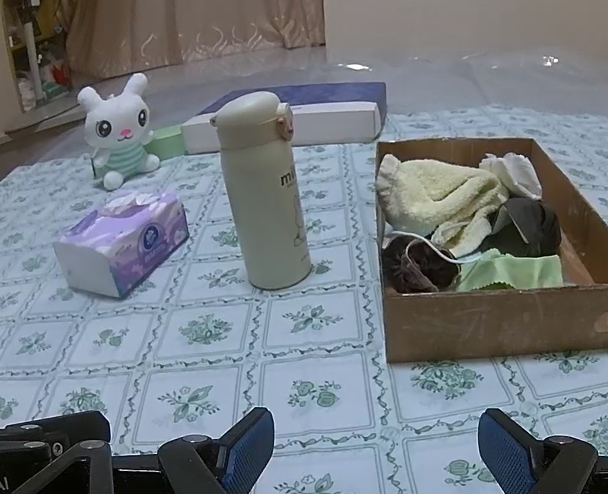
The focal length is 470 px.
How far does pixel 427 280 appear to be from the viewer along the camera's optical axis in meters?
0.359

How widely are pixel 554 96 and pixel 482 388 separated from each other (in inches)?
39.21

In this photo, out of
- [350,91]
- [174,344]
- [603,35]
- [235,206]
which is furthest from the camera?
[603,35]

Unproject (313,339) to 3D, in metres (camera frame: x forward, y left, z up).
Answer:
(0.384, -0.008, -0.077)

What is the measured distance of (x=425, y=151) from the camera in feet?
1.955

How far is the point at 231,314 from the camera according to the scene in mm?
435

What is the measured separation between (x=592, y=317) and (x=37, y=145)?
197.7 cm

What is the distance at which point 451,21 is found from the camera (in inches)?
57.14

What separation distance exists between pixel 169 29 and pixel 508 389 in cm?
239.1

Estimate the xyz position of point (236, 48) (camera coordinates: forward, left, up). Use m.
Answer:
(2.232, 0.369, 1.015)

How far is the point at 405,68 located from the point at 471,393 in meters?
1.257

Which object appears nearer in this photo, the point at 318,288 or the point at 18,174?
the point at 318,288

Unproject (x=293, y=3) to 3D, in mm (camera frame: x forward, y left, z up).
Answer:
(2061, 90, 1186)

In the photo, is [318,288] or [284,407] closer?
[284,407]

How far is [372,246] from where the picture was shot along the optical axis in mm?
505

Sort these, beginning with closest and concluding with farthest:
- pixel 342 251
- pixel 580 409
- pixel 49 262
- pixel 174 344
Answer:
pixel 580 409
pixel 174 344
pixel 342 251
pixel 49 262

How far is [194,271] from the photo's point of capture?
51.6 cm

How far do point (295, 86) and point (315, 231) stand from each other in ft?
1.891

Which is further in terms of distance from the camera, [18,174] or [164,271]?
[18,174]

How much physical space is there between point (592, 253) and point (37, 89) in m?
2.136

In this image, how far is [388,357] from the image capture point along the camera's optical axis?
0.348m

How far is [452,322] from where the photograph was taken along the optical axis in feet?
1.066

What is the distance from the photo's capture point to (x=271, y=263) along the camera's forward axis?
1.490ft
